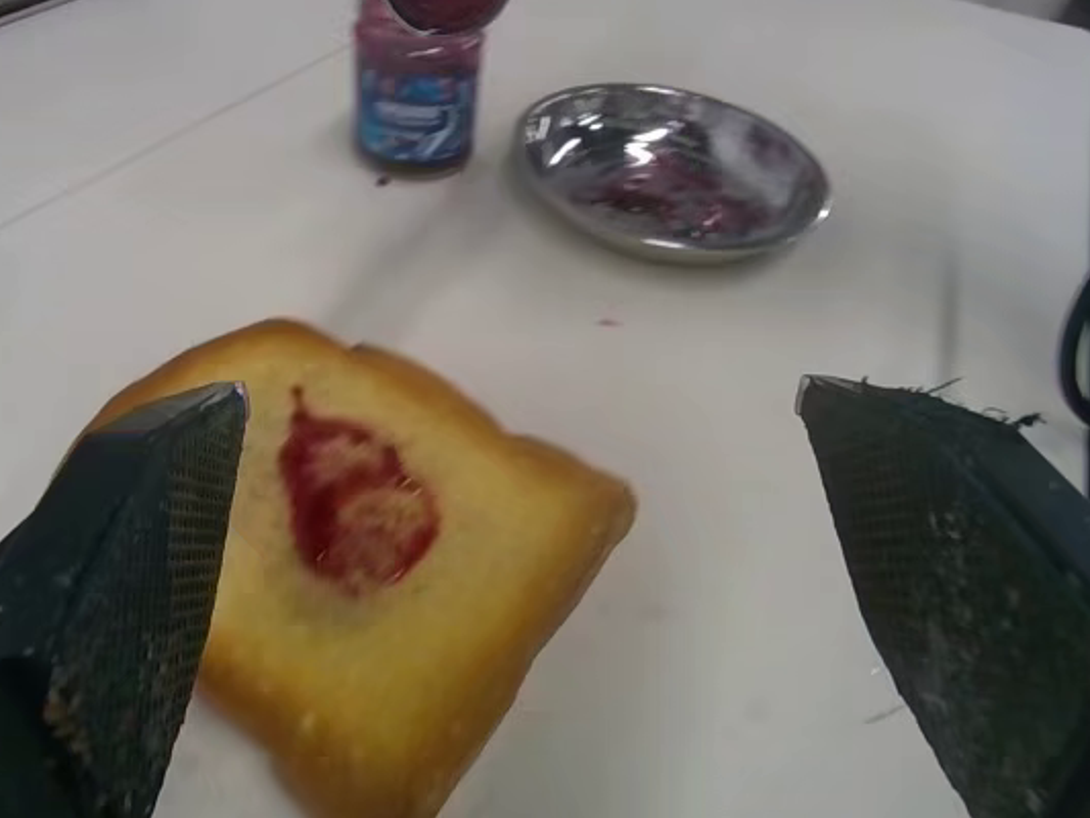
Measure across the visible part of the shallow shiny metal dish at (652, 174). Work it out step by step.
Real size ~ 13.5 cm
Endpoints: (518, 174), (825, 174)
Apparent size = 825 - 518 = 307 px
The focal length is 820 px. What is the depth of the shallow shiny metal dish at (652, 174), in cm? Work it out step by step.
Depth = focal length * real size / apparent size = 820 * 13.5 / 307 = 36.1 cm
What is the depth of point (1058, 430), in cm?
28.7
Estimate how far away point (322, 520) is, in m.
0.207
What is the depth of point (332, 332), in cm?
29.5
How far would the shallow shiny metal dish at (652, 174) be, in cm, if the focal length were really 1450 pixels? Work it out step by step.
Depth = focal length * real size / apparent size = 1450 * 13.5 / 307 = 63.8 cm
